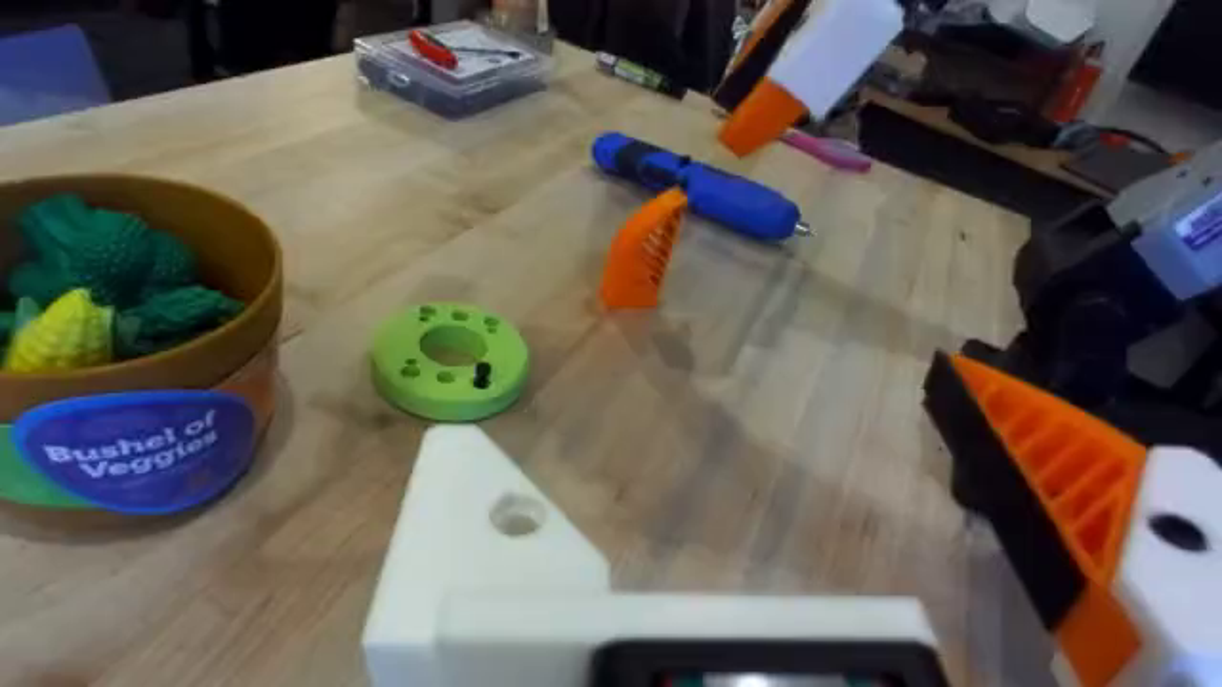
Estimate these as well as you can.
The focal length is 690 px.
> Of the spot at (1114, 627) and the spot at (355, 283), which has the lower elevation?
The spot at (355, 283).
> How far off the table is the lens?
0.275 m.
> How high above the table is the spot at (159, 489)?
0.030 m.
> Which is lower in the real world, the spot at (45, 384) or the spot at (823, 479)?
The spot at (823, 479).
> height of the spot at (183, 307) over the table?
0.096 m.
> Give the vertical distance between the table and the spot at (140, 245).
0.092 m.
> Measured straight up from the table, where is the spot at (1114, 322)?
0.130 m.
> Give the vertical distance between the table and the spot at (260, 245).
0.089 m.
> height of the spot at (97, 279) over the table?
0.082 m.
